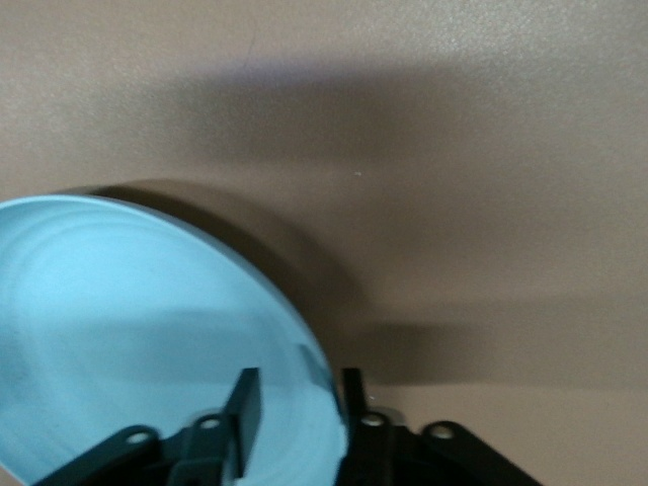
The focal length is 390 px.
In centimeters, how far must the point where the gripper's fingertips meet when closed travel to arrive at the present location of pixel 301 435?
3.0

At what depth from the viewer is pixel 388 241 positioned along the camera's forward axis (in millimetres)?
152

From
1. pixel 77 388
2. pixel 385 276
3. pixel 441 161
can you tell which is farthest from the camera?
pixel 77 388

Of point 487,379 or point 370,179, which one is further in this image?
point 487,379

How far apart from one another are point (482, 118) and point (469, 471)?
10.4 centimetres

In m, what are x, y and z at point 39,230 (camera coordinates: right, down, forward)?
(-0.118, -0.006, 0.160)

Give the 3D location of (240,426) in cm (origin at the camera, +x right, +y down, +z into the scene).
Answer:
(-2.8, 6.0, 12.7)

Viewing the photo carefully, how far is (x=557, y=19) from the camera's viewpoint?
115 mm

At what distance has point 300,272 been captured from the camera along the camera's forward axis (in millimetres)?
163

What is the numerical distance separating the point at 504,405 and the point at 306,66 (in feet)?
0.52

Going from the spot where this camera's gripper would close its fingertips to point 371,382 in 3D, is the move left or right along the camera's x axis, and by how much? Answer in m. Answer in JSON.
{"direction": "right", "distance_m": 0.031}

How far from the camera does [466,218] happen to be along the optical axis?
14.2cm

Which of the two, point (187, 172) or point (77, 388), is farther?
point (77, 388)

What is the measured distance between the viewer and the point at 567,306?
14.7 cm

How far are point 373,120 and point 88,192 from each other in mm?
125

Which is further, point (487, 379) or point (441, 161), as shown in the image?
point (487, 379)

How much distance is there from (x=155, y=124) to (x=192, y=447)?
0.378ft

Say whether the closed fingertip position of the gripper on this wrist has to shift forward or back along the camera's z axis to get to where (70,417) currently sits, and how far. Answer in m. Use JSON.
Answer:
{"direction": "forward", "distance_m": 0.042}

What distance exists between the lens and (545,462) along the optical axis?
177mm

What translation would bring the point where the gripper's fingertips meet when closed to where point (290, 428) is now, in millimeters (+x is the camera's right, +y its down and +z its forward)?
(-6, 25, 15)

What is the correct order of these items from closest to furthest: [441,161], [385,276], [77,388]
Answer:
[441,161] < [385,276] < [77,388]

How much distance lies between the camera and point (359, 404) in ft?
0.42

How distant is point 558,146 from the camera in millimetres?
128

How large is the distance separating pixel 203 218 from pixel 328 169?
57mm

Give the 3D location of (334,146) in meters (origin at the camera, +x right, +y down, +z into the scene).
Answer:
(0.003, -0.036, 0.142)

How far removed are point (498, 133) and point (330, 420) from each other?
13.1cm

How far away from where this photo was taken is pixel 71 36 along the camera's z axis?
144 millimetres
